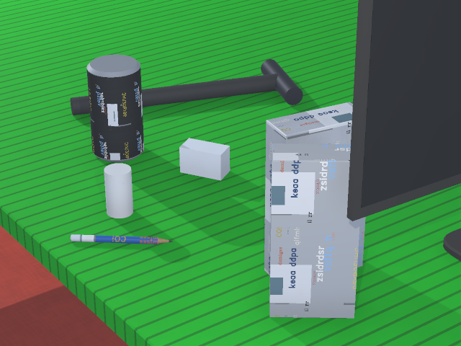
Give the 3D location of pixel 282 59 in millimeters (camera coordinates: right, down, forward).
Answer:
(80, -174, 1693)

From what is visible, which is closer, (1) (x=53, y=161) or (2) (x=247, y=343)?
(2) (x=247, y=343)

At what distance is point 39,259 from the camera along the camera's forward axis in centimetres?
123.3

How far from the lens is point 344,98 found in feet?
5.126

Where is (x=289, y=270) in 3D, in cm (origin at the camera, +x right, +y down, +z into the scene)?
(5.7, 9.4, 106.4)

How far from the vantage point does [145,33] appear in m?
1.795

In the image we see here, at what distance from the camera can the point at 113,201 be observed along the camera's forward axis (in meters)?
1.255

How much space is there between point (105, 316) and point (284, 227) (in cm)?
21.9

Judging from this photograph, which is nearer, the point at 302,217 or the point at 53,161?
the point at 302,217

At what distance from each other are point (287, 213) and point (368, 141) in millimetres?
119

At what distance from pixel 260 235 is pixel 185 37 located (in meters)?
0.630

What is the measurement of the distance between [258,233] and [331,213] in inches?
8.34

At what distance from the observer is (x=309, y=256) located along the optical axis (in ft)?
3.464

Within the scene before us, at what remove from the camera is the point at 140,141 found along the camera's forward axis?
139.4 cm

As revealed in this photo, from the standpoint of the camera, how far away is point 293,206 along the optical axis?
3.382ft

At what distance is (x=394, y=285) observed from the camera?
44.92 inches

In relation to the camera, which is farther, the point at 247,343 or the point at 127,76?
the point at 127,76
